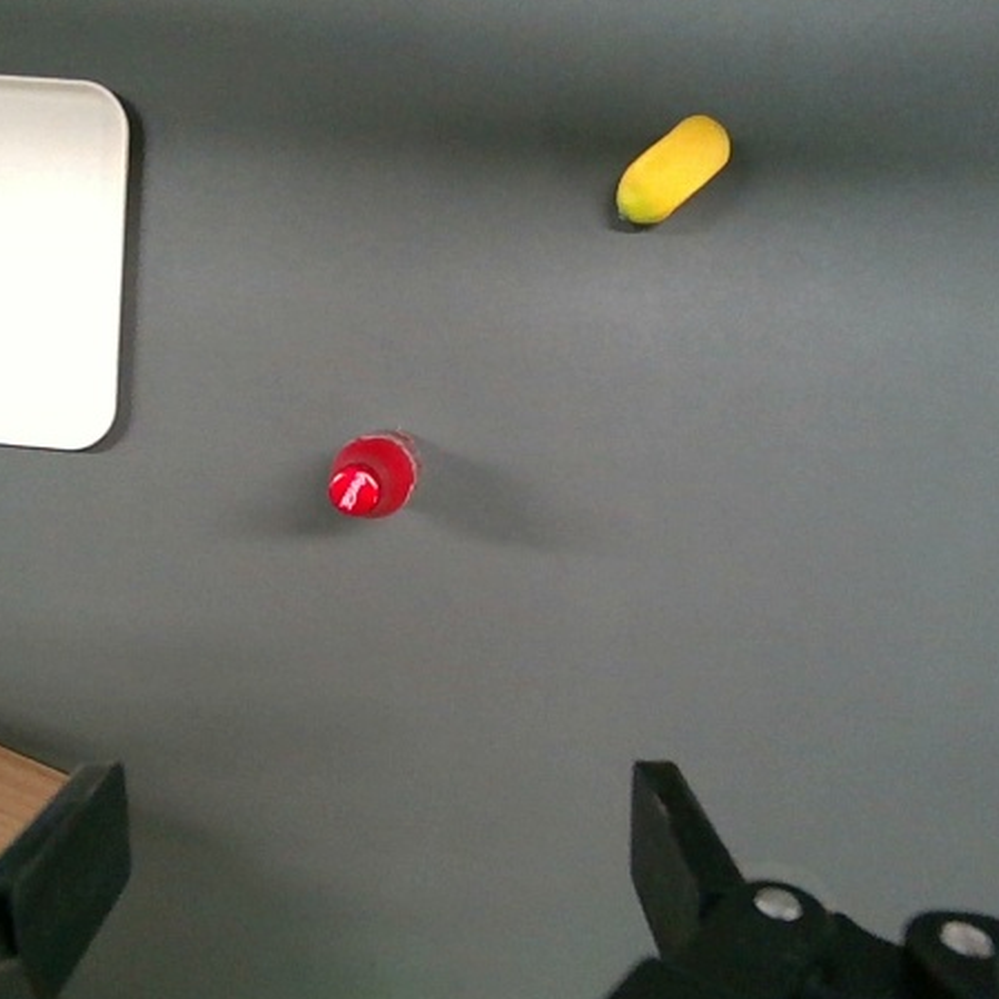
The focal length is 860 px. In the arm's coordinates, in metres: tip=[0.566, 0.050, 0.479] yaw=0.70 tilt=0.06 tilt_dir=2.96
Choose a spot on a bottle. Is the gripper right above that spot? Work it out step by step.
Bottle: at (377, 466)
Where the gripper would land: (439, 499)
Error right in the image ≈ -0.030 m
Error up in the image ≈ 0.036 m
Image right, in the arm's axes = (cos(yaw), sin(yaw)) = (cos(0.70), sin(0.70)) = (0.765, 0.644)
Image up, in the arm's axes = (-sin(yaw), cos(yaw)) = (-0.644, 0.765)
Move = error right × image right + error up × image up = -0.030 × (0.765, 0.644) + 0.036 × (-0.644, 0.765) = (-0.046, 0.008) m
Goal = tip + move = (0.566, 0.050) + (-0.046, 0.008) = (0.520, 0.058) m
Distance to move = √((-0.046)² + 0.008²) = 0.047 m
Lined up (within 0.02 m)? 0.047 ≥ 0.02, so no
